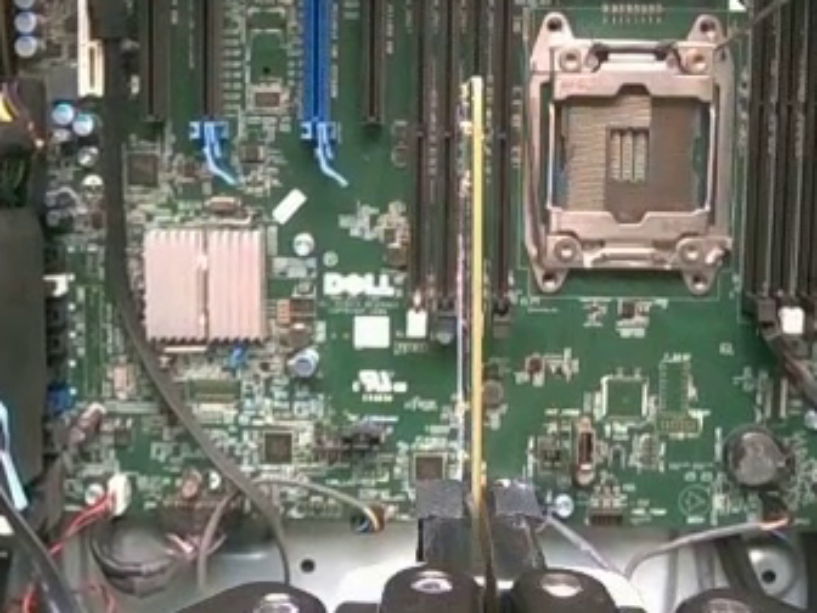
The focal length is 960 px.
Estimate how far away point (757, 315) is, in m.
0.345
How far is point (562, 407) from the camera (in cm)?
36.6
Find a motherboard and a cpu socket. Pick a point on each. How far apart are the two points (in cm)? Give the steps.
Motherboard: pixel (344, 169), depth ~ 36.2 cm
Cpu socket: pixel (626, 176), depth ~ 35.5 cm
Offset across the image ~ 10.5 cm
Depth offset = 36.2 - 35.5 = 0.7 cm
Total distance = sqrt(offset across the image**2 + depth offset**2) = sqrt(10.5**2 + 0.7**2) = 10.5 cm
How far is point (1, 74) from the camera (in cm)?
35.8
